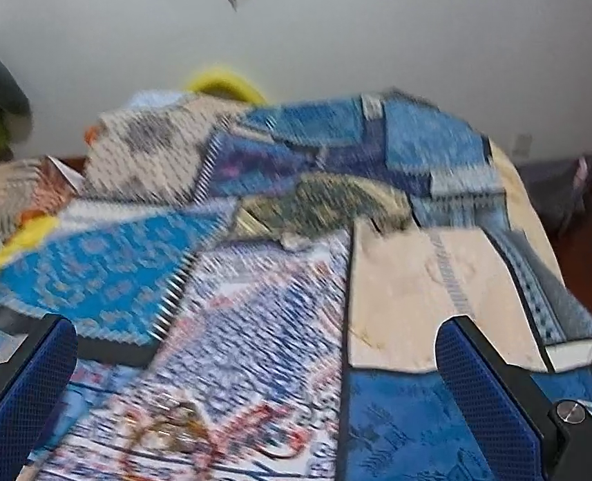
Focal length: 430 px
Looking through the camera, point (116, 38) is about 1.41 m away.
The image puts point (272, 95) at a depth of 1.55 m.
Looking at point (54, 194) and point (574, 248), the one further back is point (574, 248).
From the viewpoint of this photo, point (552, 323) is 0.33 m away.
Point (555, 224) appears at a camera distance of 1.46 m.
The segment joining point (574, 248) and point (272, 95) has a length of 1.36 m.
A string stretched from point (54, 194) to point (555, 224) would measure 1.73 m.
